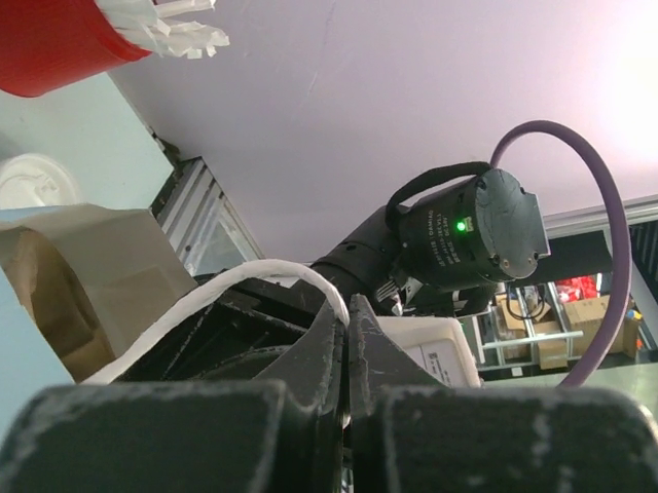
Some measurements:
### How far from the camera would you say the surface at [110, 326] is (centimeters)?
21.6 cm.

### the depth at the surface at [305, 41] (centimeters)?
61.3 cm.

### What depth would a depth sensor at the camera report for the surface at [384, 201] (centimeters)?
79.8 cm.

### In this picture, how far from the camera is the surface at [584, 311] (centimeters)?
367.8 cm.

### I'd like the distance from the camera to the surface at [521, 378]. Give it in centimeters.
377.5 cm.

### Checking: how far is the surface at [419, 105] from the surface at [110, 326] (centimeters)?
56.1 cm.

